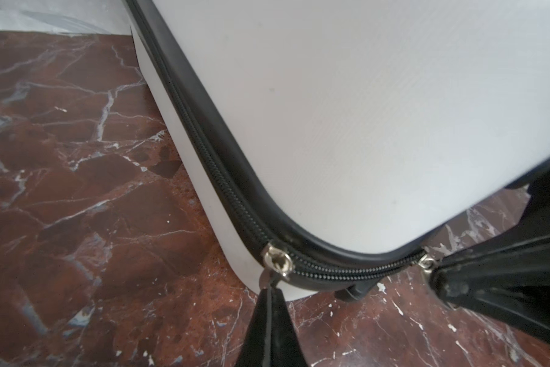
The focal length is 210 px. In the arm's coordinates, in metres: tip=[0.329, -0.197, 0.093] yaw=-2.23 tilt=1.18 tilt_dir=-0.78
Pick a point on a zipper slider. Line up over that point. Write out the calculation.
Zipper slider: pixel (278, 263)
Spot straight below the gripper: (270, 301)
Offset right in the image ≈ -0.005 m (measured in the arm's xy plane; from this camera angle, the point appears right of the landing spot)
Offset up in the image ≈ 0.008 m
Image right, in the arm's axes = (cos(yaw), sin(yaw)) = (cos(-2.23), sin(-2.23)) = (-0.612, -0.790)
Image up, in the arm's axes = (-sin(yaw), cos(yaw)) = (0.790, -0.612)
Move = offset right × image right + offset up × image up = -0.005 × (-0.612, -0.790) + 0.008 × (0.790, -0.612) = (0.009, -0.001) m
Target = tip + move = (0.329, -0.197) + (0.009, -0.001) = (0.338, -0.198) m
Length of the move = √(0.009² + (-0.001)²) = 0.009 m
Lined up before moving (within 0.02 m)? 0.009 < 0.02, so yes
